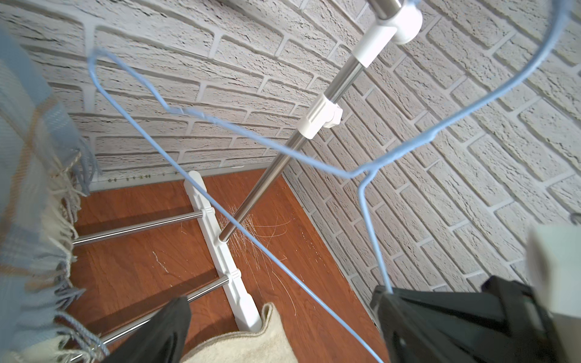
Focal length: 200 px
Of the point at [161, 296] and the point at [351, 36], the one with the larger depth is the point at [351, 36].
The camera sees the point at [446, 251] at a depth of 0.546 m.
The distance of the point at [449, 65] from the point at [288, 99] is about 0.400 m.
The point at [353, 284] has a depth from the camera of 0.747 m.
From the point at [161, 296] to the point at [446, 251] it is 0.686 m.
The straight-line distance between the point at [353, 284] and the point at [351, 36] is 0.738 m.
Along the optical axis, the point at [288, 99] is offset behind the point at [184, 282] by 0.173 m.
